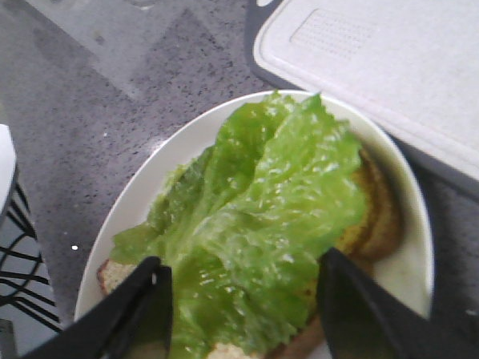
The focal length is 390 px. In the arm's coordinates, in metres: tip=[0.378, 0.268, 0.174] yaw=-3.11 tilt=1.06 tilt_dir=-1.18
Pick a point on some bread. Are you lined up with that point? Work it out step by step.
Bread: at (368, 241)
Going straight down, the gripper lands at: (273, 297)
Error right in the picture ≈ 0.029 m
Error up in the picture ≈ 0.020 m
Picture right, in the arm's axes = (cos(yaw), sin(yaw)) = (cos(-3.11), sin(-3.11)) = (-1.000, -0.032)
Picture up, in the arm's axes = (-sin(yaw), cos(yaw)) = (0.032, -1.000)
Move = error right × picture right + error up × picture up = 0.029 × (-1.000, -0.032) + 0.020 × (0.032, -1.000) = (-0.028, -0.021) m
Target = tip + move = (0.378, 0.268) + (-0.028, -0.021) = (0.350, 0.247) m
Distance to move = √((-0.028)² + (-0.021)²) = 0.035 m
Lined up (within 0.02 m)? 0.035 ≥ 0.02, so no
